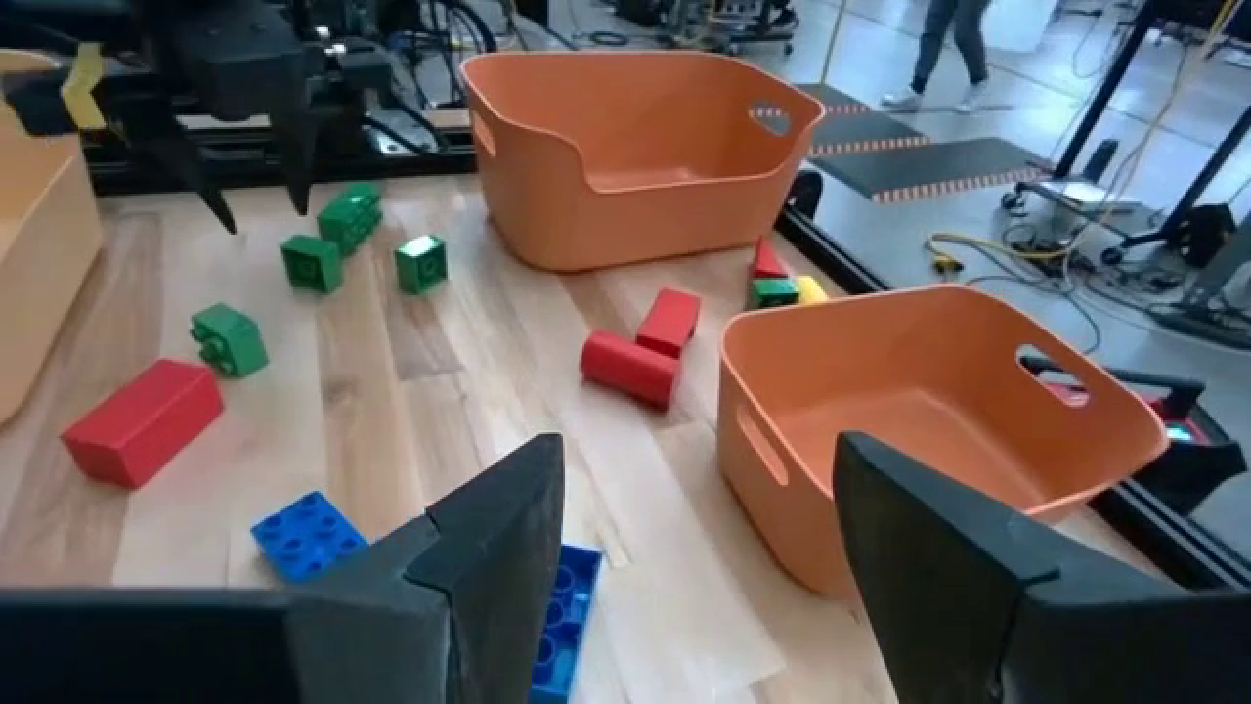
Query: Would the green brick at 223,329 have to shift to the right or to the left to be centred horizontally in the shot?
Result: Right.
Query: Picture-wise, does getting the blue block at 305,536 to the green brick at 223,329 require moving it down or up?
Result: Up.
Query: In the photo, is the red cylinder right or left of the green brick at 223,329?
Result: Right.
Query: Toward the red cylinder: must the blue block at 305,536 shift left or right in the frame?
Result: Right.
Query: When the red cylinder is moved to the blue block at 305,536, is the motion up or down in the image?
Result: Down.
